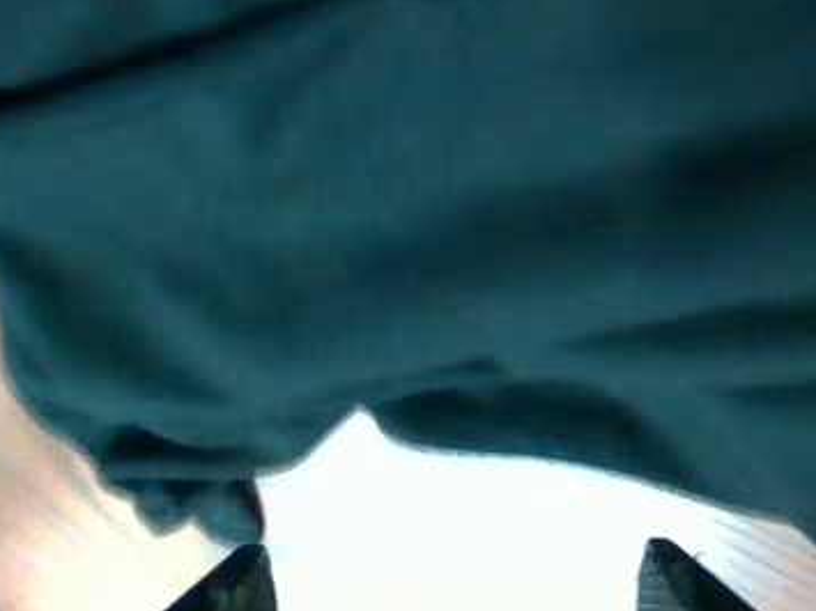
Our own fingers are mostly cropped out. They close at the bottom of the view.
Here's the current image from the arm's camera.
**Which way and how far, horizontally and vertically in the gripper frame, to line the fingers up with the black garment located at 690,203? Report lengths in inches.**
1.8 inches right; 1.3 inches up.

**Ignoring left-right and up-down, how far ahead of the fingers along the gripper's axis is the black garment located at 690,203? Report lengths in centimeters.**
7.2 centimeters.

